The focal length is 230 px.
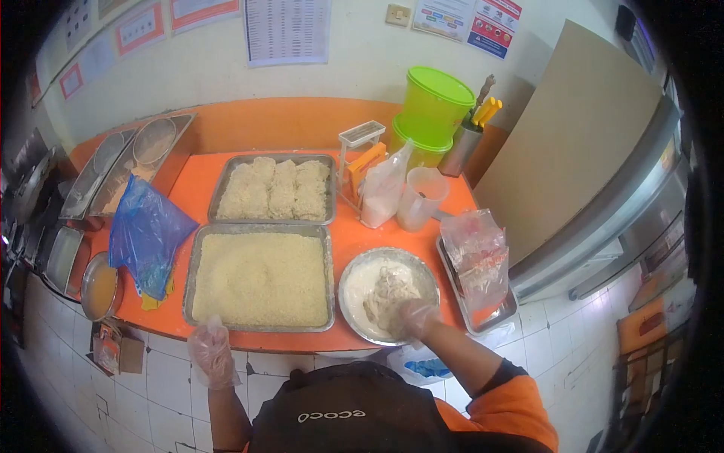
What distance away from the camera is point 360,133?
0.582 m

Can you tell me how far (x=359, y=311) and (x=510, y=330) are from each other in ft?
2.162

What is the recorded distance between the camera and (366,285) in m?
0.546

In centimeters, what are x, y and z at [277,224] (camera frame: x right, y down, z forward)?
(-18.5, -0.3, 59.7)

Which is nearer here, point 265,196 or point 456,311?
point 456,311

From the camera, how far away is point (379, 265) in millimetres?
591

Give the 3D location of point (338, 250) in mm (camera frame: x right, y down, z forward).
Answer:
(-25, 69, 625)

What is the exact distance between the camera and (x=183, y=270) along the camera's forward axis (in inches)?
20.89

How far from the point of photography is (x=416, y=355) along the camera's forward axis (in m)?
0.649

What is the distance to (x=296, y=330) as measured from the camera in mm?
461

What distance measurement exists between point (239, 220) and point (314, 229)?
21.3cm

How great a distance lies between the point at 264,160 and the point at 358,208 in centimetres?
36.1

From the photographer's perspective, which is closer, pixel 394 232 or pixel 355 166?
pixel 355 166

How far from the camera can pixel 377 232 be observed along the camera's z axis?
671 mm

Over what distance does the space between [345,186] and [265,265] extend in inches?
12.73

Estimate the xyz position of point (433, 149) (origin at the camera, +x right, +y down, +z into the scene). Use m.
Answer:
(0.259, -0.228, 0.635)

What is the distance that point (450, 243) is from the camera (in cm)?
53.5

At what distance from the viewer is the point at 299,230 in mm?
614

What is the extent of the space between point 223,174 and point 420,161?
0.644 metres

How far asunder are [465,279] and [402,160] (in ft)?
1.090
